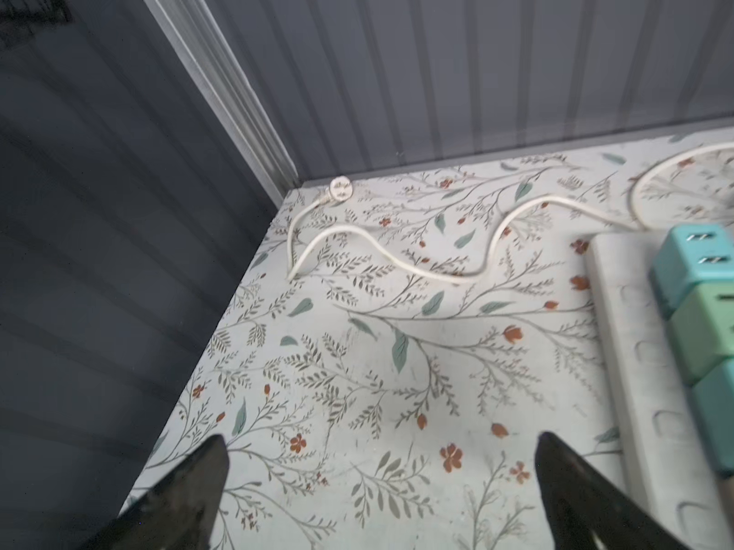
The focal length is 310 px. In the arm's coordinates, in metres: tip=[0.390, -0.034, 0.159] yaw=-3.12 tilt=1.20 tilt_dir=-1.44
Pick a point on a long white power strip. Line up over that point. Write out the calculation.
Long white power strip: at (620, 333)
Where the gripper would land: (446, 508)
Offset right in the picture ≈ 0.134 m
Offset up in the picture ≈ 0.084 m
Picture right, in the arm's axes = (cos(yaw), sin(yaw)) = (cos(-3.12), sin(-3.12)) = (-1.000, -0.022)
Picture up, in the arm's axes = (-sin(yaw), cos(yaw)) = (0.022, -1.000)
Move = offset right × picture right + offset up × picture up = 0.134 × (-1.000, -0.022) + 0.084 × (0.022, -1.000) = (-0.132, -0.087) m
Goal = tip + move = (0.390, -0.034) + (-0.132, -0.087) = (0.258, -0.121) m
Distance to move = √((-0.132)² + (-0.087)²) = 0.158 m
Lined up to begin with (within 0.02 m)? 0.158 ≥ 0.02, so no
